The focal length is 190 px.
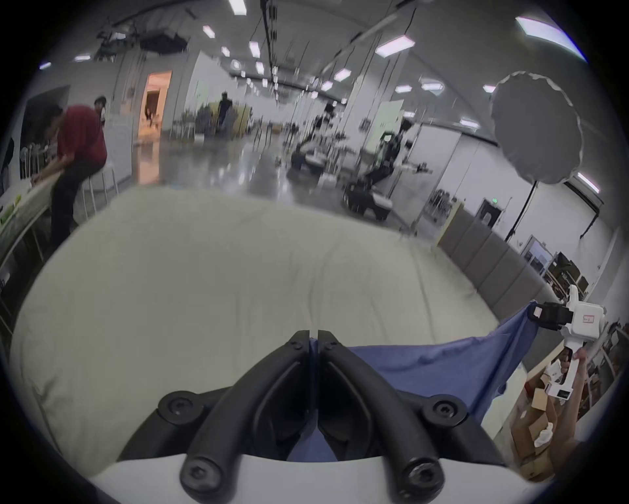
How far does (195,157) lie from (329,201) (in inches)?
111.13

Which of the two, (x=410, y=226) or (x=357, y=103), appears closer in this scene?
(x=410, y=226)

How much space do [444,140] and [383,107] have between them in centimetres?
201.1

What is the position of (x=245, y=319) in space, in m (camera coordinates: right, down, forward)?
(-0.143, 0.139, 0.356)

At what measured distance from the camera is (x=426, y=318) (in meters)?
0.54

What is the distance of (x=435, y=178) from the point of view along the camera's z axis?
230.7 centimetres

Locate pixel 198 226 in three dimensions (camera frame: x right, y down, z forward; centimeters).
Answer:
(-38.8, -8.8, 54.2)

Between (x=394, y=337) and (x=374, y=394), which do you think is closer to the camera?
(x=374, y=394)

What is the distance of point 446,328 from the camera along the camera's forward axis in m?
0.52

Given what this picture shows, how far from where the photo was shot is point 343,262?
2.117 feet

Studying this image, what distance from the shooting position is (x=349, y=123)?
490.8 centimetres

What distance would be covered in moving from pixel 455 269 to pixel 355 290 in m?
0.89

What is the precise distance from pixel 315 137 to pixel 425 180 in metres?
2.28

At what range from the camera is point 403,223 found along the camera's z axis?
9.806 feet

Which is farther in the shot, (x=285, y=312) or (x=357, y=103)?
(x=357, y=103)

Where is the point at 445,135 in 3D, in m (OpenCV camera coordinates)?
(2.042, -1.835, 2.055)

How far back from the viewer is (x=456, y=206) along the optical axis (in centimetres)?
108.1

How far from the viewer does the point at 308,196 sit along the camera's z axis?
8.519 feet

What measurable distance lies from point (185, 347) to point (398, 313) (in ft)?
1.84

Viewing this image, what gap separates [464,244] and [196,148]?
5227 millimetres

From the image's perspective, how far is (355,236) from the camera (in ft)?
2.83

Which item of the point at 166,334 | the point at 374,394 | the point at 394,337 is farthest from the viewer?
the point at 394,337

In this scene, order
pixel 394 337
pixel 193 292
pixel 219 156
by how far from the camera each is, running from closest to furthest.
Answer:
1. pixel 193 292
2. pixel 394 337
3. pixel 219 156
